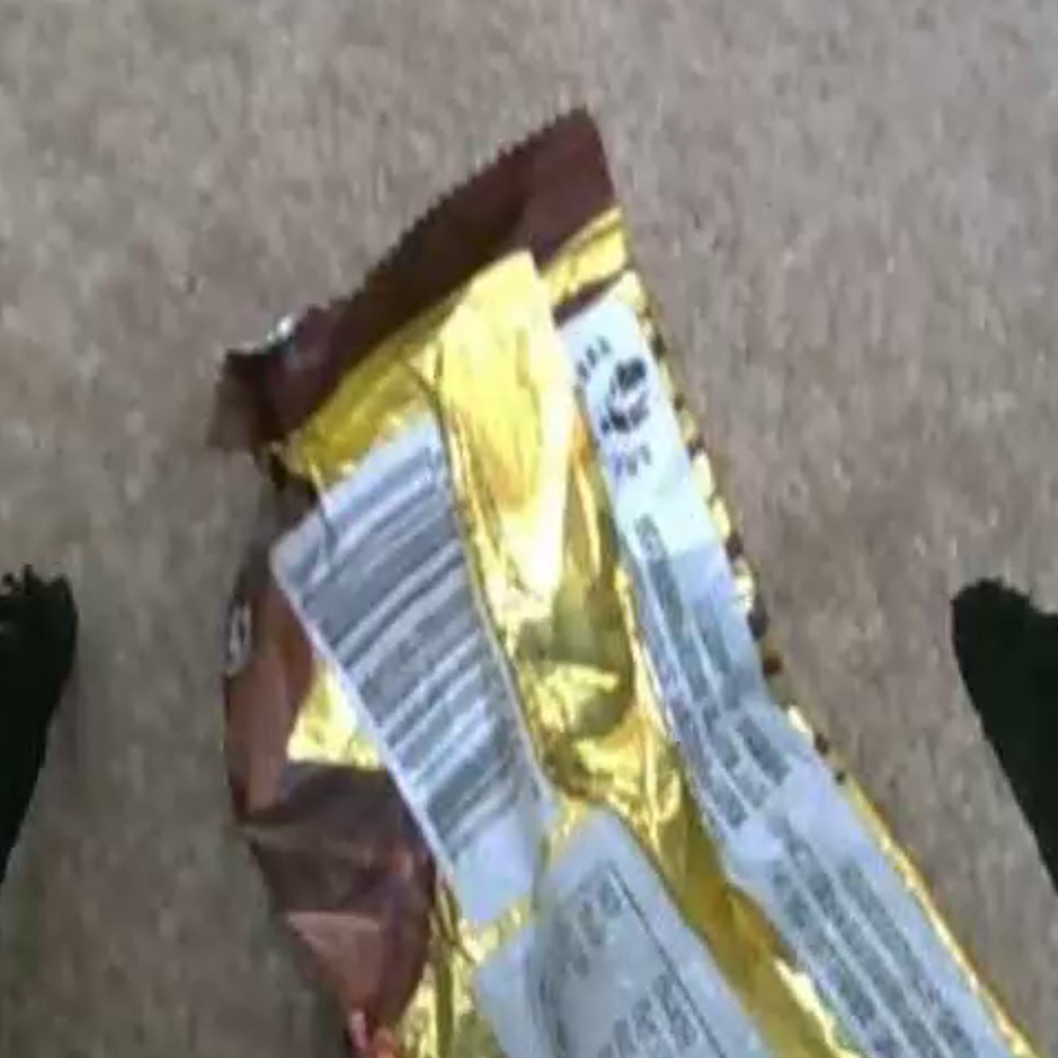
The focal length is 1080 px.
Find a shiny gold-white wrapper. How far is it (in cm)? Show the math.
Position in the image: (603, 817)
Edges: (328, 992), (827, 737)
Apparent size = sqrt((827 - 328)**2 + (992 - 737)**2) = 560 px
Actual size ~ 7.2 cm
Distance from the camera = focal length * actual size / apparent size = 1080 * 7.2 / 560 = 13.9 cm
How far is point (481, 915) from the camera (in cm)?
12.5
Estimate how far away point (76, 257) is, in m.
0.147
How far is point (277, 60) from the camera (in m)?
0.167
